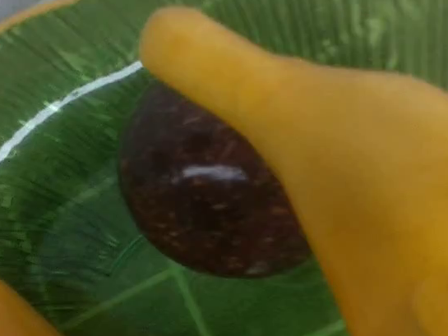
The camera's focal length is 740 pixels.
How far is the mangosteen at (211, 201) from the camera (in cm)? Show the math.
Actual size ≈ 6.4 cm
Edge pixels: (123, 133), (294, 266)
Apparent size = sqrt((294 - 123)^2 + (266 - 133)^2) = 217 px
Depth = focal length * actual size / apparent size = 740 * 6.4 / 217 = 21.8 cm
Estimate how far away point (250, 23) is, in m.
0.238
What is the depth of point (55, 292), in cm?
27.5
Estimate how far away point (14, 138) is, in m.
0.265
